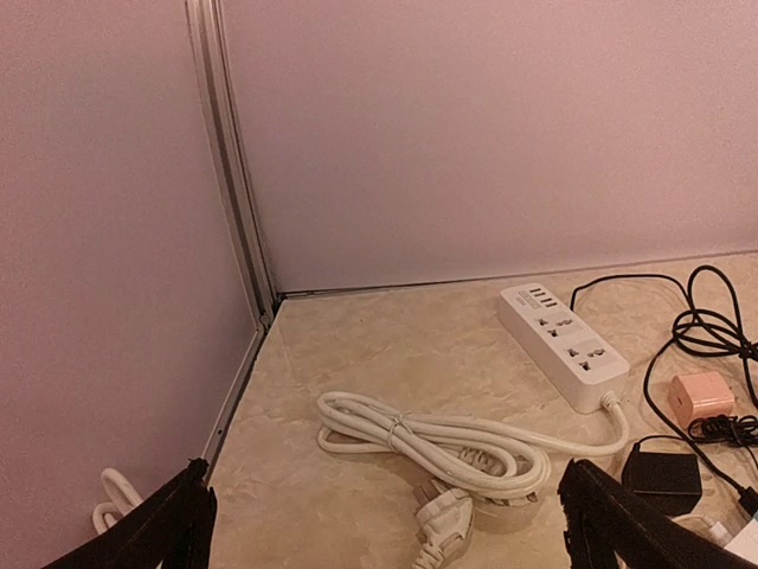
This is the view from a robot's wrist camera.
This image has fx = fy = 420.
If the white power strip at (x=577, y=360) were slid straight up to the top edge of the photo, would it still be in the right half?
yes

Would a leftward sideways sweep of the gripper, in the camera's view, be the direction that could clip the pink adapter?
no

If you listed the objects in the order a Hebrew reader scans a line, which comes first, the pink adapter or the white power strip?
the pink adapter

